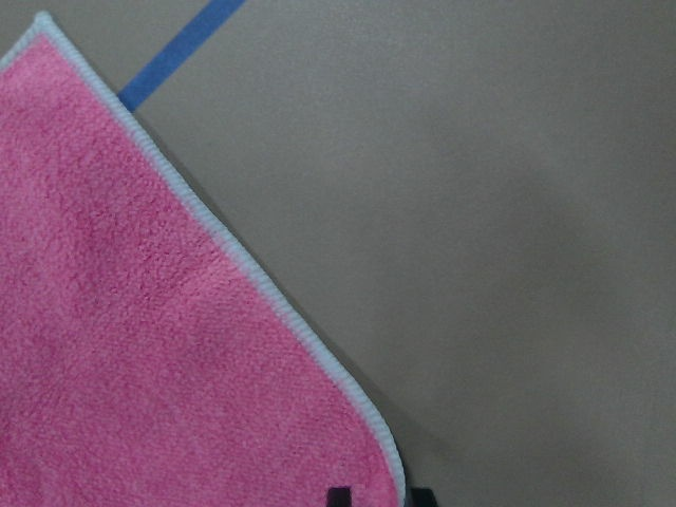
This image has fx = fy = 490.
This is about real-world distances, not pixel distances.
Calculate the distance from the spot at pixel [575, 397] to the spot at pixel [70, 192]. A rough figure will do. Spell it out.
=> two hundred three millimetres
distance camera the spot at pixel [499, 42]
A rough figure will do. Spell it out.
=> one hundred sixty-seven millimetres
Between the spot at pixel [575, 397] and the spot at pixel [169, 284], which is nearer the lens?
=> the spot at pixel [575, 397]
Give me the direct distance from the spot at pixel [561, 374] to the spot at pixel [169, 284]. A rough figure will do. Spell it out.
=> one hundred forty-five millimetres
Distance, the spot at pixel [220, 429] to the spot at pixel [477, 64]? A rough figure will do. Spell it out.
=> one hundred sixty-one millimetres
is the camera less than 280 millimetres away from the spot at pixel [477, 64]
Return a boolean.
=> true
